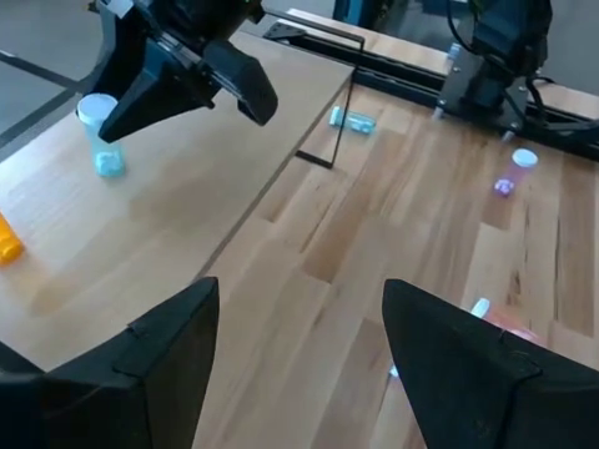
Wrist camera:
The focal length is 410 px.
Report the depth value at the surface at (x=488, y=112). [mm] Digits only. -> 629
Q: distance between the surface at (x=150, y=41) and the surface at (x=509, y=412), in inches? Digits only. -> 11.7
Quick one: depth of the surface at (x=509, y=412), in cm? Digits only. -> 6.2
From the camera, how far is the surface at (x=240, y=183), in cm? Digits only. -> 31.9
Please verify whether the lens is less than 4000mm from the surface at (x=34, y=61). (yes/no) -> yes
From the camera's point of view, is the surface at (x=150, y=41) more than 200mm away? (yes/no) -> yes
